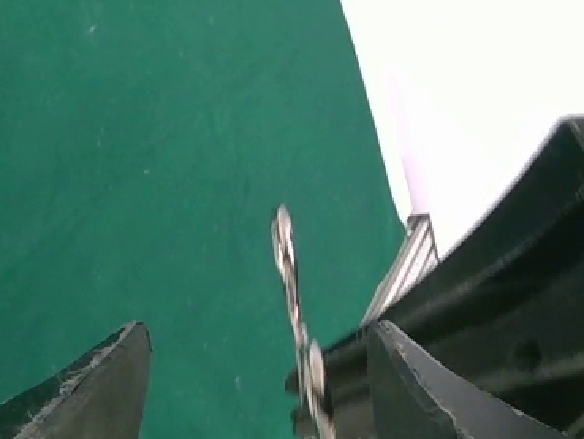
**Question:** Determine whether the spot at pixel [483, 411] is positioned at a distance of less than 8 in from the camera. Write 1 for yes and 0 for no.
**Answer:** 1

**Question:** How far does the spot at pixel [462, 260] lie from the point of view of this shot? Report lengths in inches.
**Answer:** 6.9

**Question:** Estimate depth: the spot at pixel [561, 164]. Report lengths in inches.
**Answer:** 6.1

